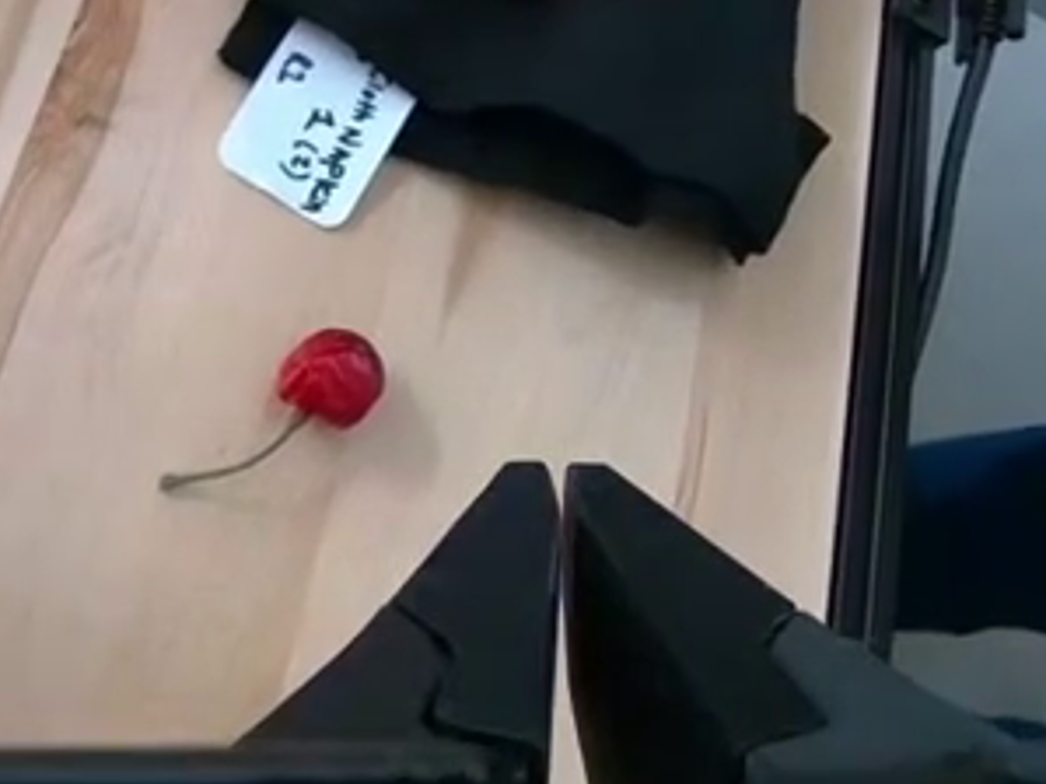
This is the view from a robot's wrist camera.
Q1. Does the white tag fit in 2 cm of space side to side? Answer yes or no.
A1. No

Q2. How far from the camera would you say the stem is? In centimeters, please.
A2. 25.1

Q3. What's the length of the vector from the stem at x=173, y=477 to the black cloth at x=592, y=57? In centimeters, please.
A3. 14.8

